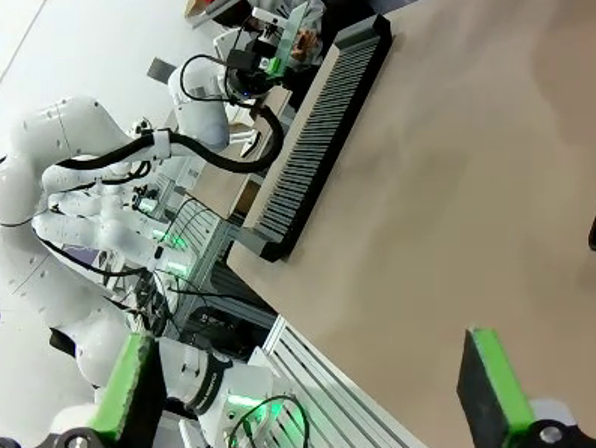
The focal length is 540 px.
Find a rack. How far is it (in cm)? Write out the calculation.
Location: (316, 139)
Edges: (259, 254), (374, 16)
Size in the image = √((374 - 259)² + (254 - 16)²) = 264 px
Physical size ≈ 47.9 cm
Depth = focal length × physical size / size in the image = 540 × 47.9 / 264 = 98.0 cm
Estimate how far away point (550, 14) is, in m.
0.55
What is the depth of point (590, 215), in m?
0.40
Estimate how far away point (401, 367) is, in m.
0.52
